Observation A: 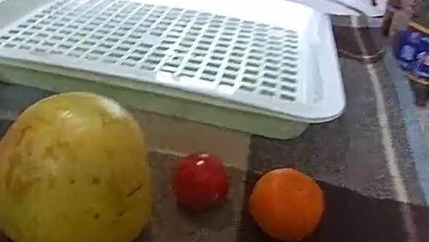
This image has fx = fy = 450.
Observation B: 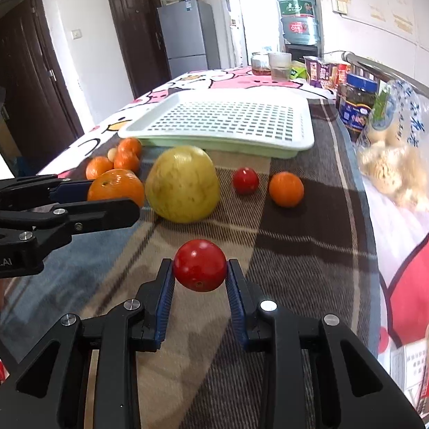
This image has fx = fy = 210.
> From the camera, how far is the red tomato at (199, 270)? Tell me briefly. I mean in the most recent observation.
0.105 m from the camera.
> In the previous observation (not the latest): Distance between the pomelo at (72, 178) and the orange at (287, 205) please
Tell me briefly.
About 0.104 m.
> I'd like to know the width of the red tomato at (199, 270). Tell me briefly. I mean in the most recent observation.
About 0.029 m.
